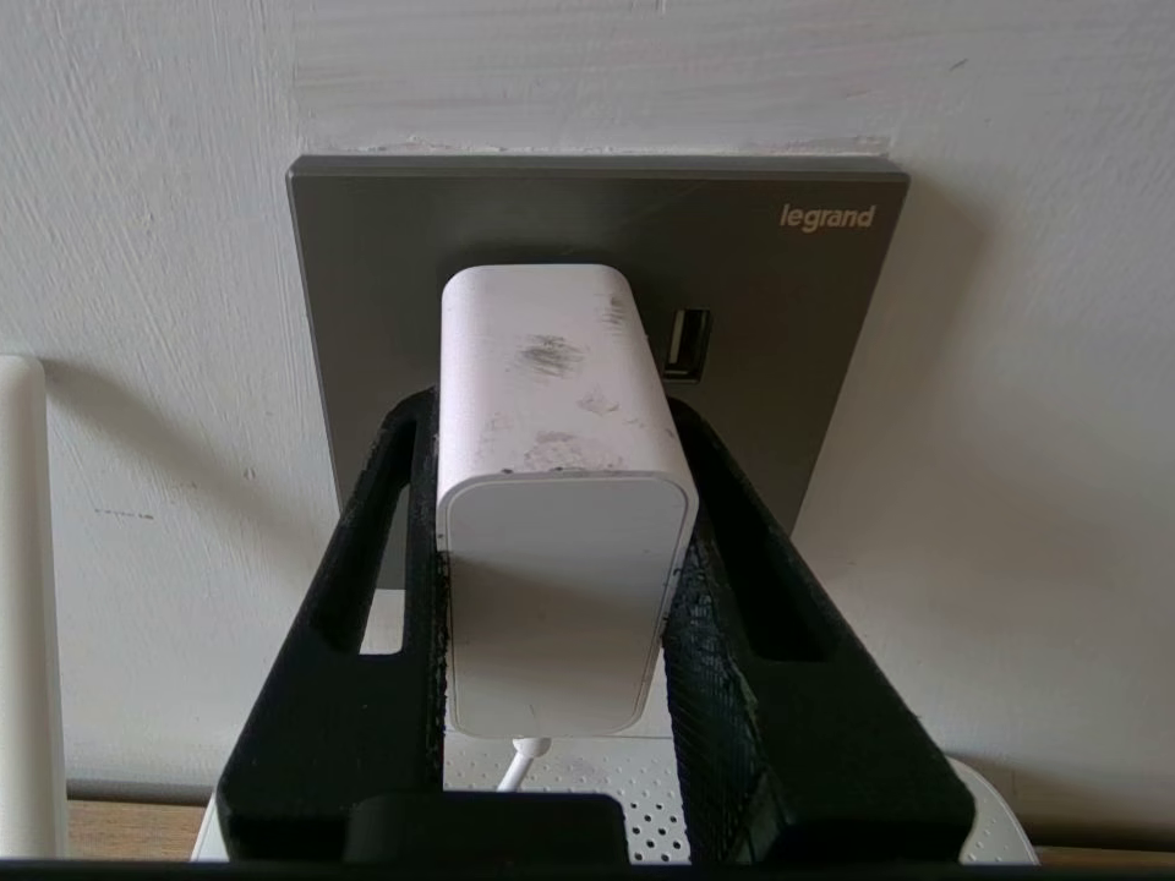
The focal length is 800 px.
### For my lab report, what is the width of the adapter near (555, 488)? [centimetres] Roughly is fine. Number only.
3

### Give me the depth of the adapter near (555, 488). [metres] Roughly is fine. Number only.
0.09

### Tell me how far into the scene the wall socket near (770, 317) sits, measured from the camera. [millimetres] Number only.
124

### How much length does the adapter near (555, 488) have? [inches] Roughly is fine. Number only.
3

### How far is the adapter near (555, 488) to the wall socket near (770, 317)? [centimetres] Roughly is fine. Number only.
6

